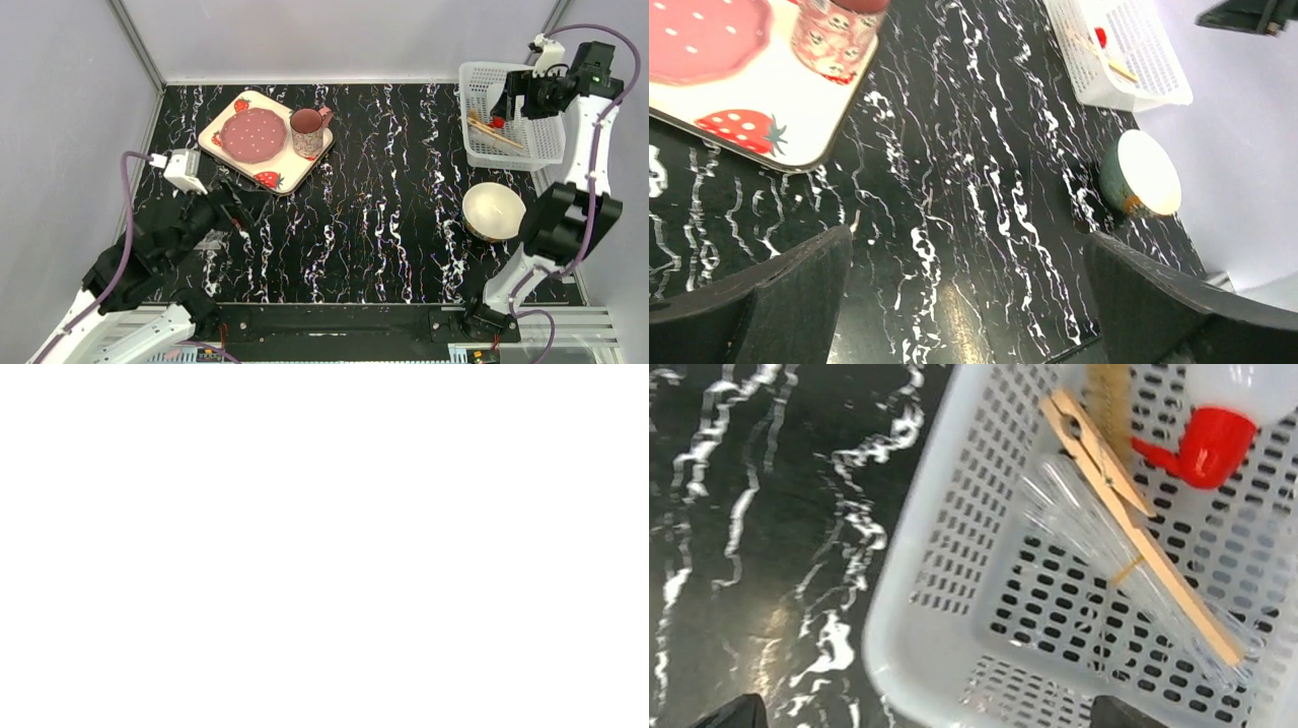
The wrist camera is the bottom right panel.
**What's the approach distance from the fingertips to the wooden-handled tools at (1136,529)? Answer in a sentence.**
Moving straight along its axis, the tool tip reaches the level of the wooden-handled tools at (1136,529) after 16.6 centimeters.

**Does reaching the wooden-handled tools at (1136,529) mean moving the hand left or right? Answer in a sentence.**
Aligning the TCP with the wooden-handled tools at (1136,529) requires a shift to the right.

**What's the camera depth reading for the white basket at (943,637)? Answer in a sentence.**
Measured from the camera, the white basket at (943,637) is 33.9 centimeters away.

